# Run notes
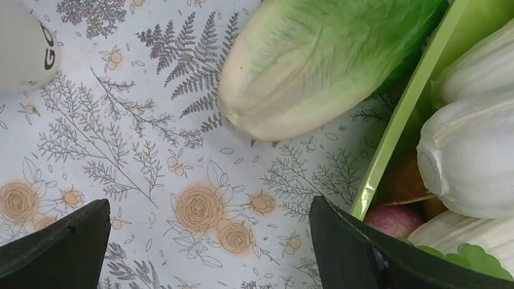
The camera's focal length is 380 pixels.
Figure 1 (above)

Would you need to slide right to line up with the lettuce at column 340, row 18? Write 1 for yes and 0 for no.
1
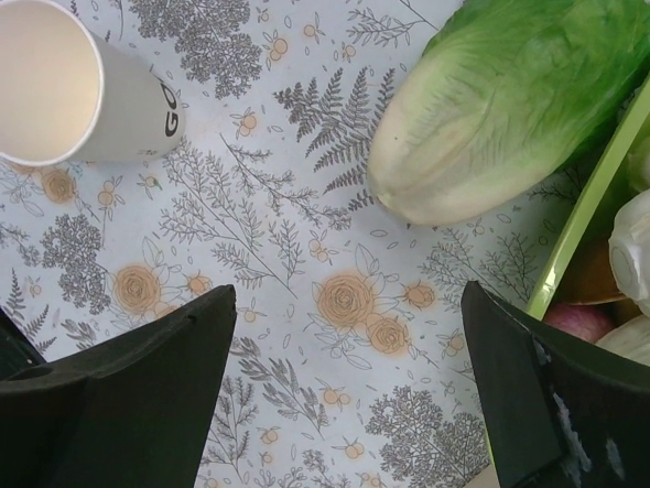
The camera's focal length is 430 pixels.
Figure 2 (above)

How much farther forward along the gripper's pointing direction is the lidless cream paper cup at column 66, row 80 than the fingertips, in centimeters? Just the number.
17.3
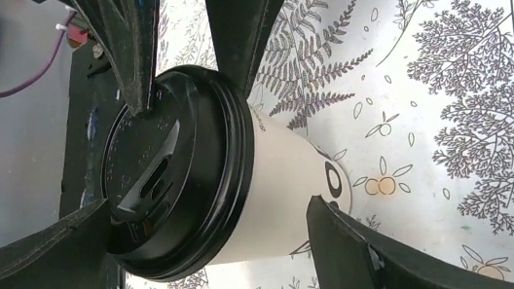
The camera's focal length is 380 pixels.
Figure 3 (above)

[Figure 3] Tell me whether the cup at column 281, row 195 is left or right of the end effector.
right
